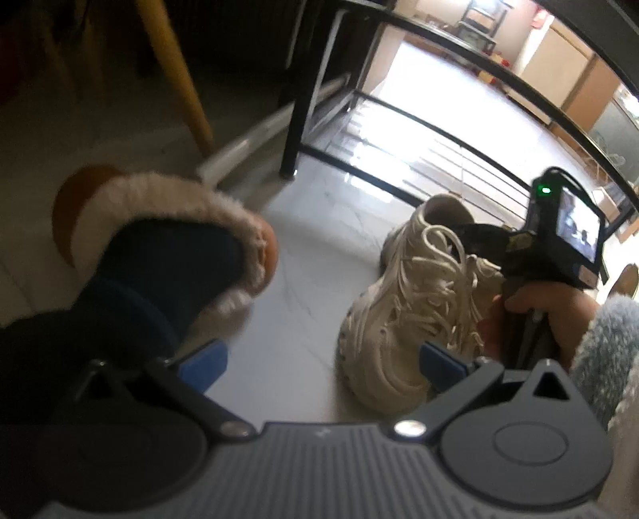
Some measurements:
**Question:** How far from the camera would you say the yellow chair leg at pixel [176, 76] is? In inches, please. Reply in plain English.
**Answer:** Somewhere near 10.4 inches.

**Question:** Tell me how far into the scene the spot at pixel [172, 148] sits, measured from the camera. In inches, please. Reply in plain English.
**Answer:** The depth is 15.4 inches.

**Question:** Am I right that the spot at pixel [284, 119] is closer to the camera than the spot at pixel [477, 310], or not?
**Answer:** no

**Question:** Please compare the spot at pixel [276, 212] and the spot at pixel [514, 194] and say which is nearer to the camera. Reply in plain English.
**Answer:** It's the spot at pixel [276, 212].

**Question:** I want to know how far the spot at pixel [116, 357] is from the camera. In inches, please. Reply in plain English.
**Answer:** Its depth is about 5.2 inches.

**Question:** Tell me how far into the scene the spot at pixel [92, 119] sits, measured from the camera. In inches, please. Reply in plain English.
**Answer:** Close to 15.7 inches.

